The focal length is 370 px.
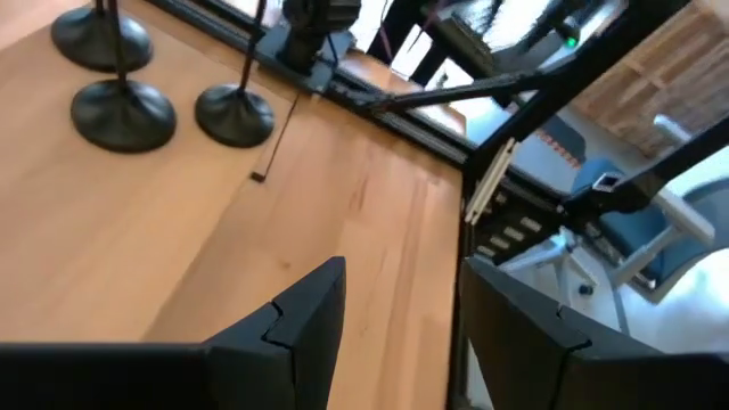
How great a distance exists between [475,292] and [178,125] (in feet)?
0.969

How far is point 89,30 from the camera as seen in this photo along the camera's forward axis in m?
0.292

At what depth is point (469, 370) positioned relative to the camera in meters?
0.481

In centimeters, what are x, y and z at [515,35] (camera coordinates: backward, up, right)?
(-92.4, 43.6, 37.2)

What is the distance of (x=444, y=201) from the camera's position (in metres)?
0.629

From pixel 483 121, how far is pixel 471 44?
17.5cm

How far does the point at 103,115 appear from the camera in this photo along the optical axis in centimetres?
26.5

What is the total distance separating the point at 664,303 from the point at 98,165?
2.984 meters

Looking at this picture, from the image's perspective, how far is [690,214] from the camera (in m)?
1.154

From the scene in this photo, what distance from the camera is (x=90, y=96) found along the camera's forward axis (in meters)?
0.268

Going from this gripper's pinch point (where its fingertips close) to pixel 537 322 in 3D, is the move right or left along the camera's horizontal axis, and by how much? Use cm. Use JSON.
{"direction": "right", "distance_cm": 2.1}

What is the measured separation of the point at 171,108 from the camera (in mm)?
302

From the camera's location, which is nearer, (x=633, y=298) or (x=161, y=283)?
(x=161, y=283)

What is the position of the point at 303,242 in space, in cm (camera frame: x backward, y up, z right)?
(-46.9, -4.2, -8.2)

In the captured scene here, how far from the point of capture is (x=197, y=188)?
28.5 cm

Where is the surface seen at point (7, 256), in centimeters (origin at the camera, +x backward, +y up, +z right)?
(-21.2, -2.8, -20.9)

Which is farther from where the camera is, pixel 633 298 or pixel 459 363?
pixel 633 298

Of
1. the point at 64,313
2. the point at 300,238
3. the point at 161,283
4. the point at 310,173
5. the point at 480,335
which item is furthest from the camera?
the point at 310,173

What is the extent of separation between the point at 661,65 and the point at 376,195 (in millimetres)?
3389

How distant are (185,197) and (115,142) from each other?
62mm

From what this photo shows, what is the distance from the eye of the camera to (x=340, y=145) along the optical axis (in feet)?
1.915

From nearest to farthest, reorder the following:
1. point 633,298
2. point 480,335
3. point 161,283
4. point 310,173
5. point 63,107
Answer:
1. point 480,335
2. point 161,283
3. point 63,107
4. point 310,173
5. point 633,298

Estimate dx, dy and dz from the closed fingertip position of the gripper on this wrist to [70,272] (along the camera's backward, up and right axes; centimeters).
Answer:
(-11.2, -2.0, -19.1)

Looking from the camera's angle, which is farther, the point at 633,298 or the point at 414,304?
the point at 633,298

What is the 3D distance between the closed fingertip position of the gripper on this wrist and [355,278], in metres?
0.375

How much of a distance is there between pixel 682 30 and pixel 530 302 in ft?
11.961

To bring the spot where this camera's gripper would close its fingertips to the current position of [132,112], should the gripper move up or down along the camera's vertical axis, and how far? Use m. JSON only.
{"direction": "up", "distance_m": 0.091}
